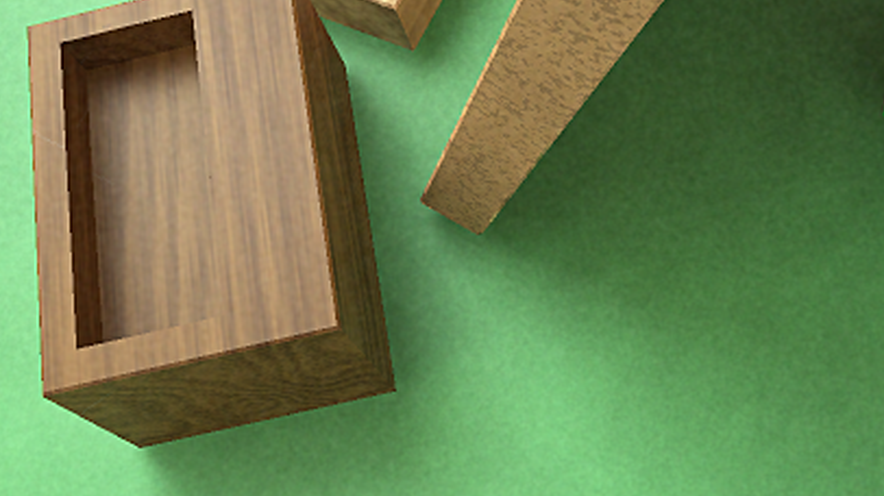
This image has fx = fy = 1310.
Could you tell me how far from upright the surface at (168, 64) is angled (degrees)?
89
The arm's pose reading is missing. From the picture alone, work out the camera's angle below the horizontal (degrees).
66
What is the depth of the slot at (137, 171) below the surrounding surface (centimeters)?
1
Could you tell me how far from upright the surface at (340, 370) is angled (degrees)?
0
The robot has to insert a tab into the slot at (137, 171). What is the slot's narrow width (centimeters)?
2
